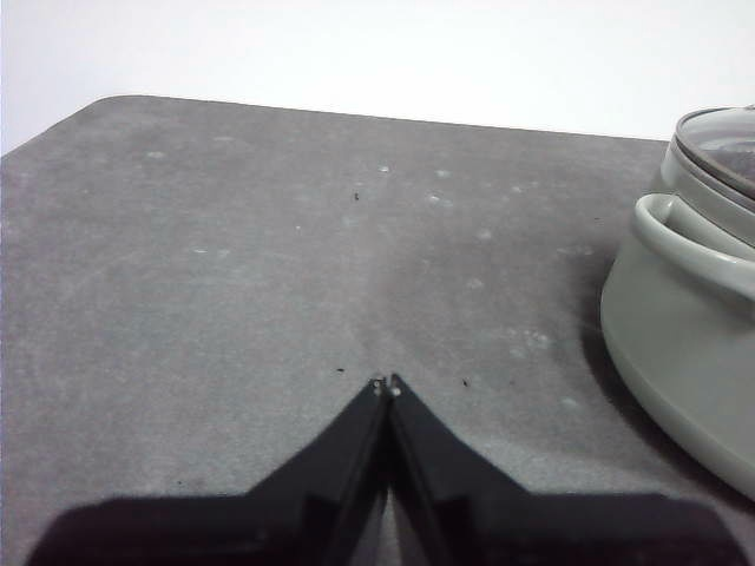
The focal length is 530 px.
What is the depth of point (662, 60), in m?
0.724
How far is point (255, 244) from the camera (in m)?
0.422
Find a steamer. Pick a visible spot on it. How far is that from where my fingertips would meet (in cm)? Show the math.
Where the fingertips would meet: at (385, 391), depth: about 13.3 cm
Steamer: at (684, 341), depth: about 24.7 cm
Forward = object depth - fingertip depth = 24.7 - 13.3 = 11.4 cm
Right of the fingertips: about 13.7 cm
Down from the fingertips: about 0.0 cm
Total distance = sqrt(forward^2 + right^2 + down^2) = sqrt(11.4^2 + 13.7^2 + 0.0^2) = 17.8 cm
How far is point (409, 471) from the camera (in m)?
0.089
